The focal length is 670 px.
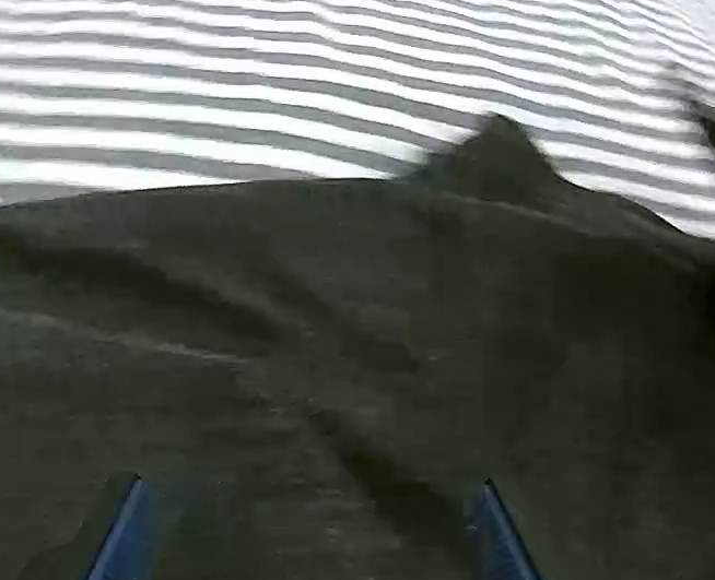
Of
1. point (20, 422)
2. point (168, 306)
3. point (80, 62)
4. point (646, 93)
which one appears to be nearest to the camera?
point (20, 422)

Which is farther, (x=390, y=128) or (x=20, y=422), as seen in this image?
(x=390, y=128)

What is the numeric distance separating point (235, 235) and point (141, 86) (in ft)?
0.294

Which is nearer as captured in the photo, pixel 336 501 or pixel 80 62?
pixel 336 501

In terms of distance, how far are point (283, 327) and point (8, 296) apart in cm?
8.3

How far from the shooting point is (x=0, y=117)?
0.223 m

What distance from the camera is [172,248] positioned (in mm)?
199

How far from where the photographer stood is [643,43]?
1.292 ft

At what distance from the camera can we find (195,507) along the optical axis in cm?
16.3

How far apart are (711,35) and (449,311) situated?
1.299ft

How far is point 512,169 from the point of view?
0.268 metres

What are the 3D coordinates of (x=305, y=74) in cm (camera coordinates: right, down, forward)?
(-2.1, -9.2, 27.8)

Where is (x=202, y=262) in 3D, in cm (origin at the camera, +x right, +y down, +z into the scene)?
(-4.6, -0.8, 20.0)

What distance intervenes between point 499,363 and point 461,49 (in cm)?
18.2

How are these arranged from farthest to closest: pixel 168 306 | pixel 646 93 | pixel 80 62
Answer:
pixel 646 93
pixel 80 62
pixel 168 306

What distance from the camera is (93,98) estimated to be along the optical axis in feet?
0.788

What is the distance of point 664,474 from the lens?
0.206 meters

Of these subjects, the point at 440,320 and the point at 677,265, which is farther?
the point at 677,265

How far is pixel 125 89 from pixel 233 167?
0.060m

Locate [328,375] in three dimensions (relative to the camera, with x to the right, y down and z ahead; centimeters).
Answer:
(-0.8, 2.5, 19.5)

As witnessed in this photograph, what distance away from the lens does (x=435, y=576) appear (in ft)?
0.553

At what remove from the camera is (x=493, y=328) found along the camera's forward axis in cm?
21.8

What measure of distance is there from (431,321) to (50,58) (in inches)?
7.37
